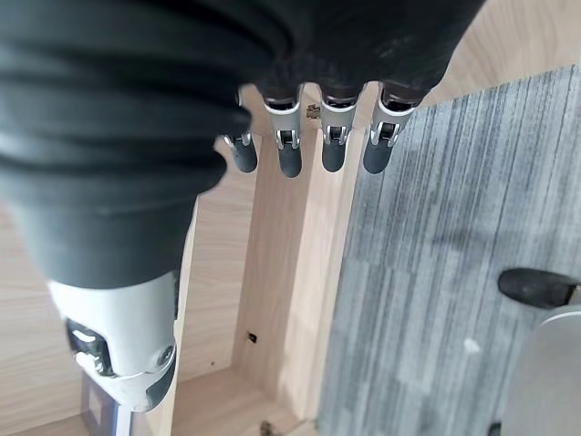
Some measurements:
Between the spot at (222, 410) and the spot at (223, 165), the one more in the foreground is the spot at (223, 165).
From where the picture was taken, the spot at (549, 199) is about 54.3 cm away.
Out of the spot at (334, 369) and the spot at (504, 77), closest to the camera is the spot at (504, 77).
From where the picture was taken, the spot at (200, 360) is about 84.6 cm away.
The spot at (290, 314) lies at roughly 81.3 cm from the camera.
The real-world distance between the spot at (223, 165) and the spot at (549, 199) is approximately 68.5 cm.
